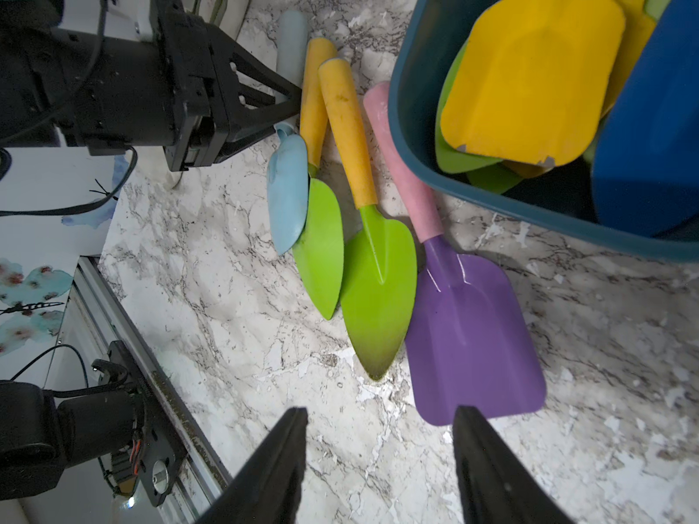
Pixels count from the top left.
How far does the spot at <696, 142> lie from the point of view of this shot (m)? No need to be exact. Roughly 0.11 m from the viewpoint.
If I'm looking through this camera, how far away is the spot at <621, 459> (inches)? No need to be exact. The camera is 5 in from the spot at <621, 459>.
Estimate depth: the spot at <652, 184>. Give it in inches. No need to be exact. Approximately 5 in.
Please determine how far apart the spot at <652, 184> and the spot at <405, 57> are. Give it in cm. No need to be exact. 13 cm or so.
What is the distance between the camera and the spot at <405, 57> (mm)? The spot at <405, 57> sits about 142 mm away.
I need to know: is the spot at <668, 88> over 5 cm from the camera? yep
